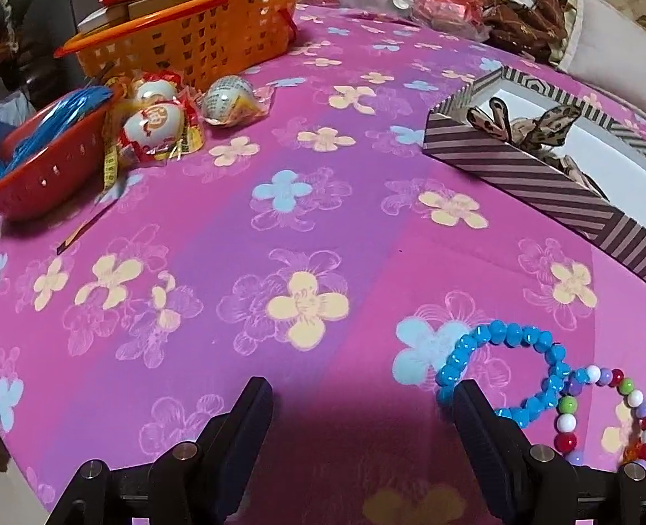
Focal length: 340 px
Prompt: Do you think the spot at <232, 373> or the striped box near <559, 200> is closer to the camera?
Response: The spot at <232, 373>

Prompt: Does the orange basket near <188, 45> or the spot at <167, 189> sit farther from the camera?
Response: The orange basket near <188, 45>

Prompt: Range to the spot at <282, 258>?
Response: 184 mm

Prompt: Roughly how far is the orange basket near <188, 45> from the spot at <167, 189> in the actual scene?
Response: 175 mm

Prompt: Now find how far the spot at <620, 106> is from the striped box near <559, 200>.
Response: 509 mm

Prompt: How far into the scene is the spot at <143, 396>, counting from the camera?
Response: 136 mm

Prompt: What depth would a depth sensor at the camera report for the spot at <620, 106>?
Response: 406 mm

